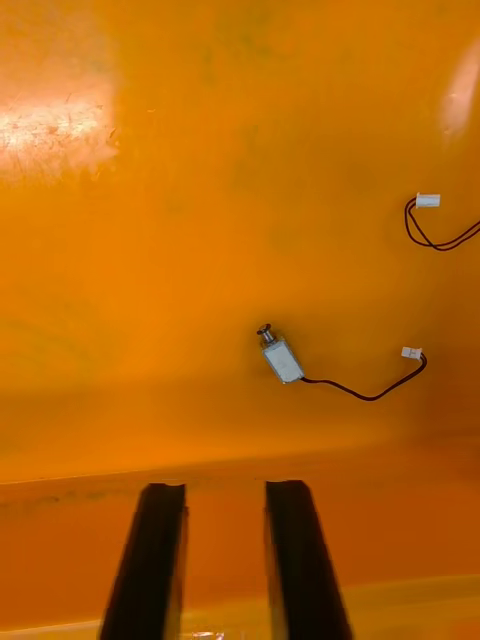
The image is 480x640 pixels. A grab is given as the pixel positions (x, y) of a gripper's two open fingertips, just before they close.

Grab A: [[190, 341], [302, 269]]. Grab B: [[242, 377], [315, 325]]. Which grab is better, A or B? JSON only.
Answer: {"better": "B", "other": "misses"}

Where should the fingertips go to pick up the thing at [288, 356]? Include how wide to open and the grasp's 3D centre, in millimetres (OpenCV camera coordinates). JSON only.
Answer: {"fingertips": [[245, 370], [311, 333]], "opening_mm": 34, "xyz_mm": [21, 19, 176]}

